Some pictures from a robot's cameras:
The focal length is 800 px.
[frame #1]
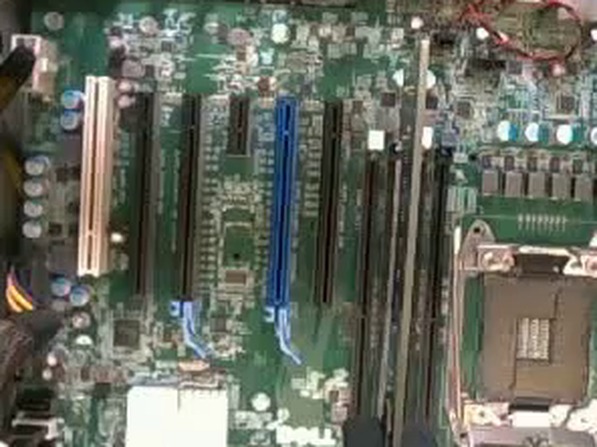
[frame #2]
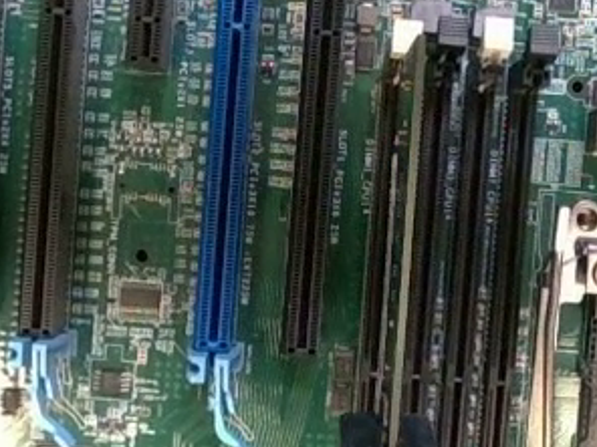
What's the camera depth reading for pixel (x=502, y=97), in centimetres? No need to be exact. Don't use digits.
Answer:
Nineteen centimetres.
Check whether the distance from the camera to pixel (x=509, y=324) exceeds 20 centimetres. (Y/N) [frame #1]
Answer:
Y.
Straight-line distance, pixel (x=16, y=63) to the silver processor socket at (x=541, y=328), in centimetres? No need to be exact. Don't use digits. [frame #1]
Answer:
Twenty-four centimetres.
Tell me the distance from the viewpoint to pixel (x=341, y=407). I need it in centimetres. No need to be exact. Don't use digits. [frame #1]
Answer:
Thirty-five centimetres.
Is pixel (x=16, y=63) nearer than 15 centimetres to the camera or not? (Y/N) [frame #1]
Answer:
N.
